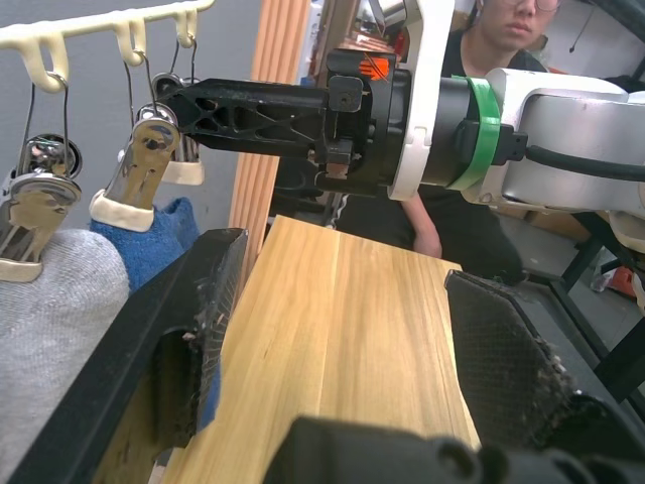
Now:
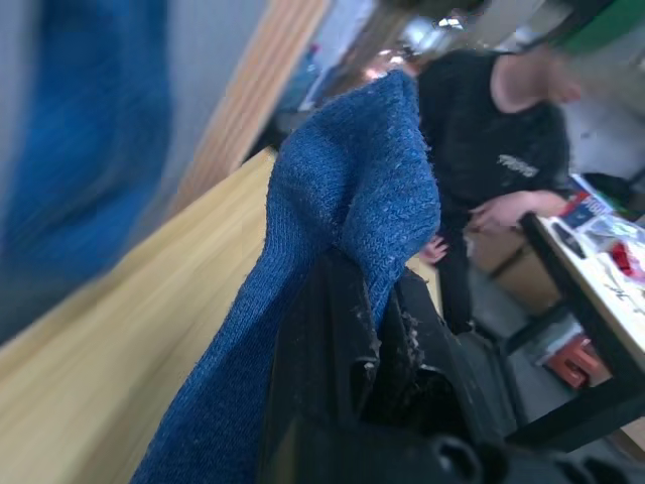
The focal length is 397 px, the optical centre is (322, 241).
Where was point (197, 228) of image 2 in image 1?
[250, 303]
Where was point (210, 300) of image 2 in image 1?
[283, 363]
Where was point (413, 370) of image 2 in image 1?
on the gripper
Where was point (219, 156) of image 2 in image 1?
hidden
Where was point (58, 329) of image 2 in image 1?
hidden
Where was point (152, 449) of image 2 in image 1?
on the gripper
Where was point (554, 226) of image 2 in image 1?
hidden
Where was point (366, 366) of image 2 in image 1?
on the gripper
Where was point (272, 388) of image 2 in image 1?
on the gripper
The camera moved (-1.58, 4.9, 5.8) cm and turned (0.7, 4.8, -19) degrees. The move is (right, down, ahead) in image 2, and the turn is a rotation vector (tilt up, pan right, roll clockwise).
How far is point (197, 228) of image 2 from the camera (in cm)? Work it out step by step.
Match in image 1: (250, 303)
Lens distortion: small
Without the rotation = (250, 303) rotated by (-0.7, -4.8, 19) degrees = (198, 276)
Parallax in y = 276 − 228 = 48 px
Pixels from centre = 276 − 241 = 35 px
Depth = (focal length × move down − pixels from centre × move ahead) ÷ parallax = (397 × 4.9 − 35 × 5.8) ÷ 48 = (1945.3 − 203) ÷ 48 = 1742.3 ÷ 48 = 36.3 cm
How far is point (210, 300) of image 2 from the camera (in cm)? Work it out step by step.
Match in image 1: (283, 363)
Lens distortion: small
Without the rotation = (283, 363) rotated by (-0.7, -4.8, 19) degrees = (210, 345)
Parallax in y = 345 − 300 = 45 px
Pixels from centre = 345 − 241 = 104 px
Depth = (focal length × move down − pixels from centre × move ahead) ÷ parallax = (397 × 4.9 − 104 × 5.8) ÷ 45 = (1945.3 − 603.2) ÷ 45 = 1342.1 ÷ 45 = 29.8 cm
